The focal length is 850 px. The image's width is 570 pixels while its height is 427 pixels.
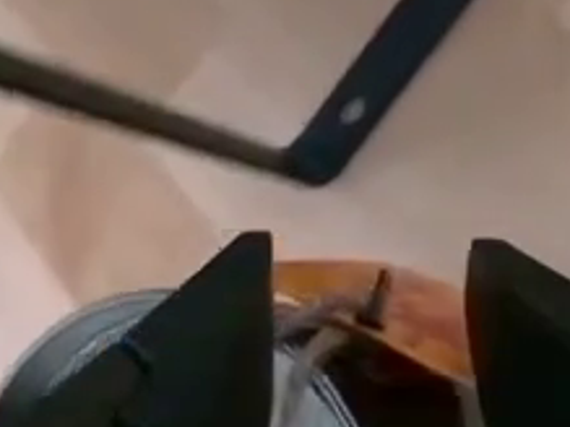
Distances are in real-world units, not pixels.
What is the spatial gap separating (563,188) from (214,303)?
0.11 meters

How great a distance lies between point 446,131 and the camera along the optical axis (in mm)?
193

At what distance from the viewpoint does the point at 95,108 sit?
0.15 m

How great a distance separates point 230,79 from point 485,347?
146 mm

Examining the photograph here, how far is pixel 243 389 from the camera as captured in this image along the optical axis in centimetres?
8.1

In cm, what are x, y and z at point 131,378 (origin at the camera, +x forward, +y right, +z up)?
(7.0, -1.2, -1.3)

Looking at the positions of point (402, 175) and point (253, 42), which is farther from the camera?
point (253, 42)

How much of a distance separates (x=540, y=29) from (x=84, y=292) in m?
0.14

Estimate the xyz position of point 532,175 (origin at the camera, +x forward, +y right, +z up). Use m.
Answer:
(0.182, 0.053, 0.008)

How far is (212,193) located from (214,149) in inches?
1.65

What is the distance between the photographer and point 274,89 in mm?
221

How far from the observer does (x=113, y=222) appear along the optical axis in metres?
0.24

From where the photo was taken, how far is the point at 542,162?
180 mm

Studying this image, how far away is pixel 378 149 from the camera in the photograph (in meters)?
0.20

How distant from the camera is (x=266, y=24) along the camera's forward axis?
0.23m

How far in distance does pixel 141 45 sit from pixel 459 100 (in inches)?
4.04

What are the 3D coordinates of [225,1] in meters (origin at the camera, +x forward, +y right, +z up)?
(0.234, -0.017, 0.060)

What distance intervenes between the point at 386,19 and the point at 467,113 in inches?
1.30

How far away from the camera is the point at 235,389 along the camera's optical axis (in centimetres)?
7.6
